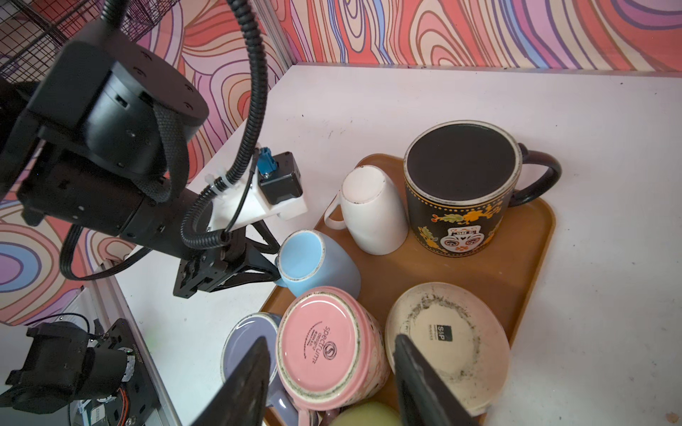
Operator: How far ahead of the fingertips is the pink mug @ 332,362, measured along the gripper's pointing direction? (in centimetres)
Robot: About 5.4 centimetres
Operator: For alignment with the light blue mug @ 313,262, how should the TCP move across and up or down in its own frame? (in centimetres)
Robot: Left: 1.1 centimetres, down: 6.8 centimetres
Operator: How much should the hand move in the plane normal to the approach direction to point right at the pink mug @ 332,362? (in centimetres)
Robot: Right: 0.6 centimetres, down: 9.4 centimetres
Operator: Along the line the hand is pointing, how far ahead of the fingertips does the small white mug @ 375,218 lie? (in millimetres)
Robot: About 180 millimetres
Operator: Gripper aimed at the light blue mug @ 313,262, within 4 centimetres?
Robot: No
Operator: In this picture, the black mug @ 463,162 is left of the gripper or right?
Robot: Right
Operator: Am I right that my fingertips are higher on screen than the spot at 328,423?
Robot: Yes
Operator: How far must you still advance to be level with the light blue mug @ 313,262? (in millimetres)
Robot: About 138 millimetres
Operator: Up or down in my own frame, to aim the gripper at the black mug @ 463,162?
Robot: Up
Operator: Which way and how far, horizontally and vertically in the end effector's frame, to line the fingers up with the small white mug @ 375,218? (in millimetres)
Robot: Right: 58 millimetres, down: 42 millimetres
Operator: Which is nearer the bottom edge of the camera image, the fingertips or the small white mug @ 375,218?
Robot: The fingertips
